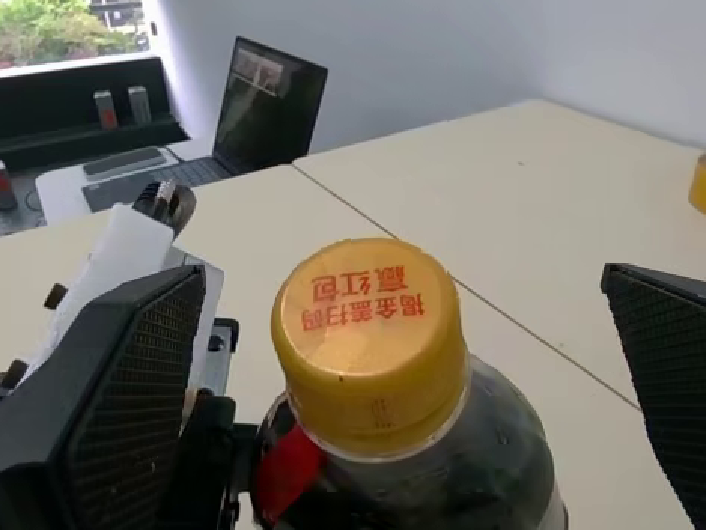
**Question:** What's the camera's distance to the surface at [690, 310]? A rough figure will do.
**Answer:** 81 mm

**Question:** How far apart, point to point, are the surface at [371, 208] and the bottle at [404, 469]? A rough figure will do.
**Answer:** 495 mm

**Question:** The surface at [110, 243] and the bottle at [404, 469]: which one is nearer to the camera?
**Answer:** the bottle at [404, 469]

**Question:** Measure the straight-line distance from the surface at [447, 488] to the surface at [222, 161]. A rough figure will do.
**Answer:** 1020 mm

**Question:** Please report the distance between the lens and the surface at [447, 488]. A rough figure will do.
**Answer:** 96 mm

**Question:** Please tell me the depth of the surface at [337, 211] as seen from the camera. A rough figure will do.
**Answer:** 579 mm

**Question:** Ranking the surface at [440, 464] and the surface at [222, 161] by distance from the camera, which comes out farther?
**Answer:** the surface at [222, 161]

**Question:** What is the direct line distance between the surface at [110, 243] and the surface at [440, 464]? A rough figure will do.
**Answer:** 81 mm

